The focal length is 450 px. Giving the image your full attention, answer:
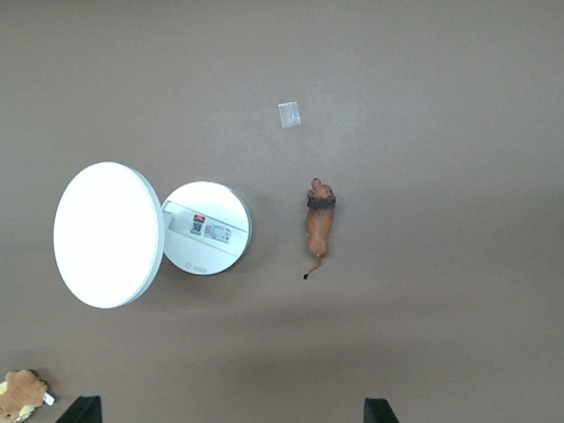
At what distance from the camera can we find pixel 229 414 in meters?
0.588

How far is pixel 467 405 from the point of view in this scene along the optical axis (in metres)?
0.573

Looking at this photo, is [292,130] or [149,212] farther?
[292,130]

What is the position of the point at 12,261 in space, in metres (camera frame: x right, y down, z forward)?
(-0.378, 0.070, 0.599)

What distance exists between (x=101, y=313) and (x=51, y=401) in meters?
0.148

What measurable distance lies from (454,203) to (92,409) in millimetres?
521

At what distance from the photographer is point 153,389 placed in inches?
23.33

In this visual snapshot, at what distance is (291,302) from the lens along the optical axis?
0.582m

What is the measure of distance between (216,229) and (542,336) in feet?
1.435

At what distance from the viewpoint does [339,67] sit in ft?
1.883

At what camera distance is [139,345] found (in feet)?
1.944

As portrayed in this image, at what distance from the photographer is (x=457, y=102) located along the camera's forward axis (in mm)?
568

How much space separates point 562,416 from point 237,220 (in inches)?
19.17

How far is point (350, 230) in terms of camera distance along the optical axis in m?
0.577

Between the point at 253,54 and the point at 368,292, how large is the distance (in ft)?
1.116

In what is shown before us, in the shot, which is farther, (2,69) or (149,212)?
(2,69)

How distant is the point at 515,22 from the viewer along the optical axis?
0.563 metres

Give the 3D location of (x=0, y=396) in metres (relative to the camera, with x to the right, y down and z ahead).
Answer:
(-0.387, 0.253, 0.574)

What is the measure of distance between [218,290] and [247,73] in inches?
11.20

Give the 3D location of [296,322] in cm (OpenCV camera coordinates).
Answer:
(1.9, 14.8, 58.2)

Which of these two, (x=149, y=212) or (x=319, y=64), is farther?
(x=319, y=64)
